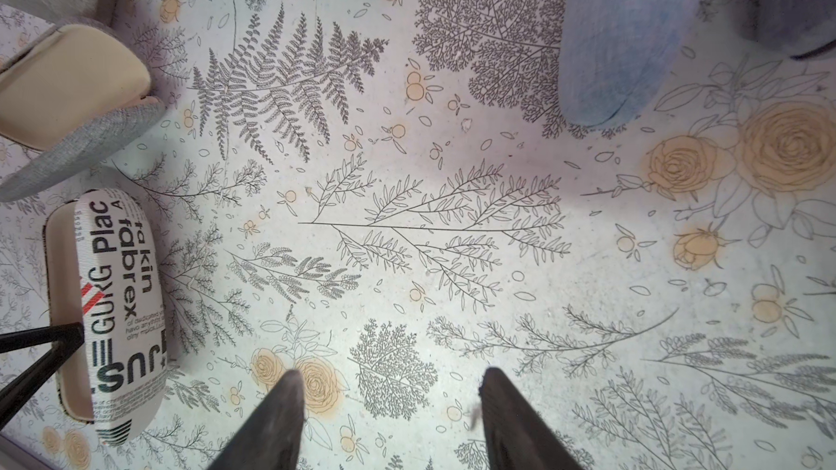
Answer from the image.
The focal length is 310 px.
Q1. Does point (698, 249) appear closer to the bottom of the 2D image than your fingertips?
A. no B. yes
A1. A

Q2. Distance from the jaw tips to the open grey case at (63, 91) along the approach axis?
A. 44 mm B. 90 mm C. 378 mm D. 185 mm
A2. D

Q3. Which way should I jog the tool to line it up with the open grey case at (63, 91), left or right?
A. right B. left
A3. B

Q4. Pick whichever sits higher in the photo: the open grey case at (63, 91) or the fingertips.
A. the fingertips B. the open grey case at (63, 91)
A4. B

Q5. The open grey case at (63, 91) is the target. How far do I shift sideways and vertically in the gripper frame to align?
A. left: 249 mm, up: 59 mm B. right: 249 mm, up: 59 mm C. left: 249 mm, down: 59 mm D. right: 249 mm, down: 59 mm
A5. A

